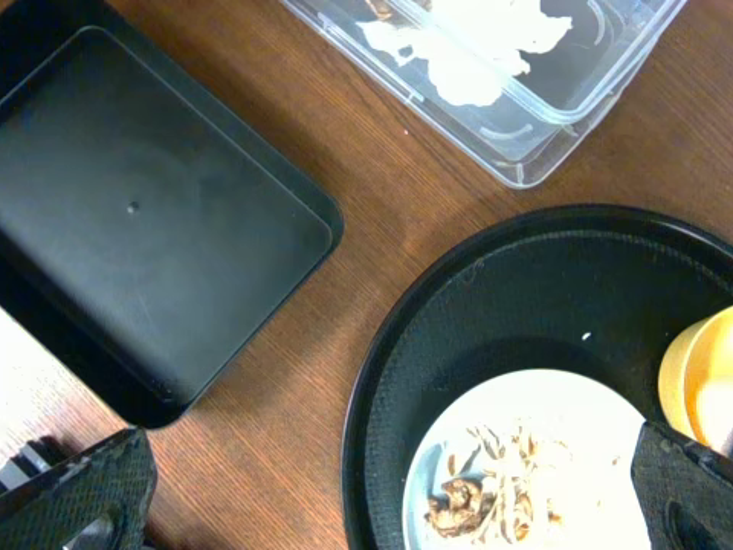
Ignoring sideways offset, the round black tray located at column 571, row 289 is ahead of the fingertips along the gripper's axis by 10 inches.
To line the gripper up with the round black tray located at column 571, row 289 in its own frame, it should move 5 inches to the right and 4 inches down.
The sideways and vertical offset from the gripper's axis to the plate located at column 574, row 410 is 5 inches to the right and 6 inches down.
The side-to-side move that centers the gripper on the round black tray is 5 inches to the right.
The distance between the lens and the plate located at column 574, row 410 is 14 inches.
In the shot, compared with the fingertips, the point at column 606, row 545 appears lower.
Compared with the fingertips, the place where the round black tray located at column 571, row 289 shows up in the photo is higher.
